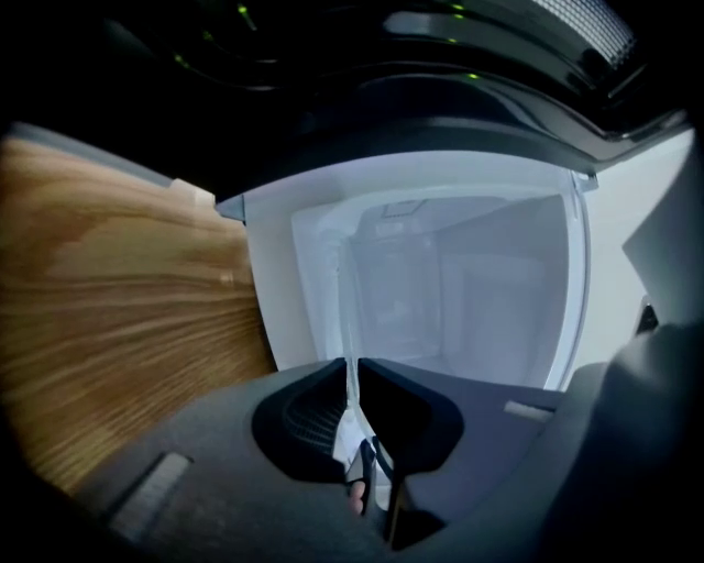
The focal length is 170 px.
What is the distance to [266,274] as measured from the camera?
0.08 m

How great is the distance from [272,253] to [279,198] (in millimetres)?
27

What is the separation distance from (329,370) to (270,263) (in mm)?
70

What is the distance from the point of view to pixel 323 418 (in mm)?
78

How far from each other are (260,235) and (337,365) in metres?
0.09

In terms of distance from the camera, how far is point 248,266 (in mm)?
104

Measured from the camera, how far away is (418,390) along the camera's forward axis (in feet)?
0.20

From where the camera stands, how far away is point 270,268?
3.08 inches

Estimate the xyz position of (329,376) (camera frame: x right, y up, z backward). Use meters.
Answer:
(-0.013, -0.057, -0.086)

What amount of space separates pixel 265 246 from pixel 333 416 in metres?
0.11

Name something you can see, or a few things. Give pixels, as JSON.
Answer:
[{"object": "clear glass turntable plate", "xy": [353, 331]}]

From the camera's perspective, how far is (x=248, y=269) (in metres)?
0.10

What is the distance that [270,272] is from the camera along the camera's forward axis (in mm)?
79

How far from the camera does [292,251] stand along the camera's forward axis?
0.08 metres

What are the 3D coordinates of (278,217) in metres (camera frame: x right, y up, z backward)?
(-0.035, 0.029, -0.074)
